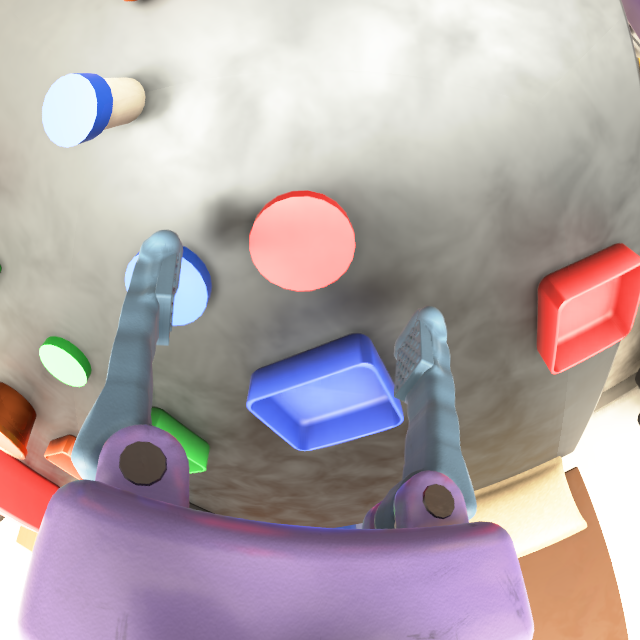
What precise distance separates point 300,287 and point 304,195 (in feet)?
0.163

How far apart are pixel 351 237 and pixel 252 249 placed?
0.160 ft

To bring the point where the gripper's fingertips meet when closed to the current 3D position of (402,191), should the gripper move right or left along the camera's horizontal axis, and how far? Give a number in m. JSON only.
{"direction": "right", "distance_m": 0.050}

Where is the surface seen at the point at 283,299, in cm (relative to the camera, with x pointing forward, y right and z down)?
(18.4, -2.1, -1.2)

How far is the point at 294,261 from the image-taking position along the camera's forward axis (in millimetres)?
157

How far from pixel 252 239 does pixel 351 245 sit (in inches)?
1.90

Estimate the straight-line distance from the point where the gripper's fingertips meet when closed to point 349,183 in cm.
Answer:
5.9

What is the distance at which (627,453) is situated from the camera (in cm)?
145.1

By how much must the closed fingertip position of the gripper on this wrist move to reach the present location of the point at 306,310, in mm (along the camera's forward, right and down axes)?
(55, 1, 5)

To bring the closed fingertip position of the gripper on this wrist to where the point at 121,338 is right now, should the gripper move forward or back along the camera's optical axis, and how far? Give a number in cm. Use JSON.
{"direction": "back", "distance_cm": 6.3}

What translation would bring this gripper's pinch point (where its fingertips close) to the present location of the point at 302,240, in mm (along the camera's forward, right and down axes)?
(15, 1, -27)

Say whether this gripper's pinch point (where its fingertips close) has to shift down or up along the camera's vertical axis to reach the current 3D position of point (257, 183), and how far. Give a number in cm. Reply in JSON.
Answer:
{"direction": "up", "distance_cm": 5.4}

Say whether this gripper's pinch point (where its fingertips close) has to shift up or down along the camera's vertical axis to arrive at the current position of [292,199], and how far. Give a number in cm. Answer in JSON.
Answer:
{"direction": "up", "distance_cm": 4.3}

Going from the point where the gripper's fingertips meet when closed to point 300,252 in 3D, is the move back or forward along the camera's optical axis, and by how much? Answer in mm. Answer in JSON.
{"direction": "forward", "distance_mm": 19}

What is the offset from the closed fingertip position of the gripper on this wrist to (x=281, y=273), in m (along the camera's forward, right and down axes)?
(0.026, -0.010, -0.013)

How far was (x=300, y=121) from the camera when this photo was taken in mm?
122

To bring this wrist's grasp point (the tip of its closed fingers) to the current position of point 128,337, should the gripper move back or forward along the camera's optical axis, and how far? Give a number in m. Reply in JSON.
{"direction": "back", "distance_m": 0.062}

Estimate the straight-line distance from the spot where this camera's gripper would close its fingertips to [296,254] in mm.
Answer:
29

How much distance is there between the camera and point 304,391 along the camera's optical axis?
0.234 m

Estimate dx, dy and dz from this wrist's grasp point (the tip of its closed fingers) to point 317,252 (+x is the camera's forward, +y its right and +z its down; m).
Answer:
(0.019, 0.008, -0.022)
